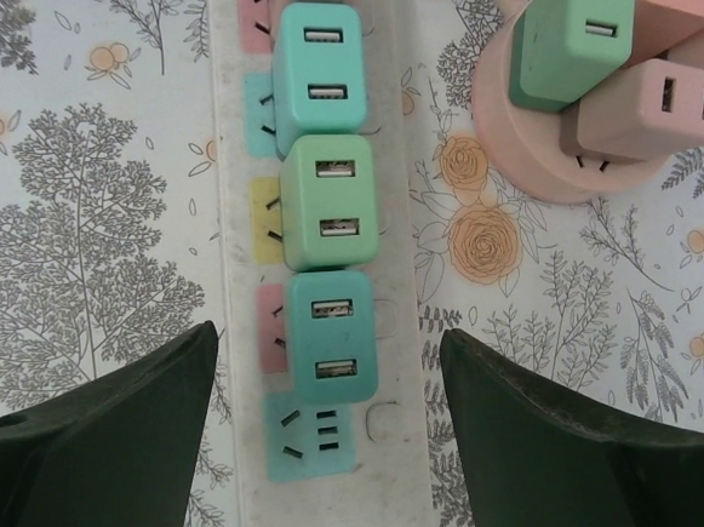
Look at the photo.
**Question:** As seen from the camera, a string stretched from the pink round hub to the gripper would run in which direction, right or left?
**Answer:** Left.

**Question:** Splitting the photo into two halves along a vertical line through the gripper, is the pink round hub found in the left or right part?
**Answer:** Right.

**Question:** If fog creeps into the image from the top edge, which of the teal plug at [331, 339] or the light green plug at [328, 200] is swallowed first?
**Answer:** The light green plug.

